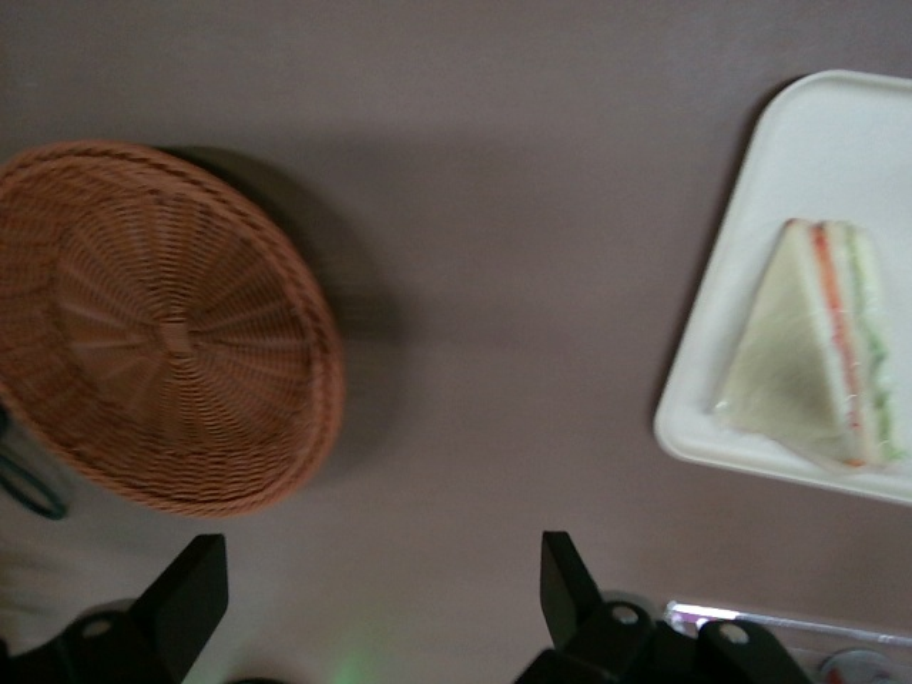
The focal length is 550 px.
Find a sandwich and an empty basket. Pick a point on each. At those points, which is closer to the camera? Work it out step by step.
Sandwich: pixel (818, 356), depth ≈ 36.5 cm
Empty basket: pixel (158, 327), depth ≈ 43.2 cm
Comparison: 36.5 < 43.2
Answer: sandwich
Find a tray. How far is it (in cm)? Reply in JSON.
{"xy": [842, 158], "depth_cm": 32.9}
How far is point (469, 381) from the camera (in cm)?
43.0
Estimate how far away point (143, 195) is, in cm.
39.3
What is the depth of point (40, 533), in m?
0.583
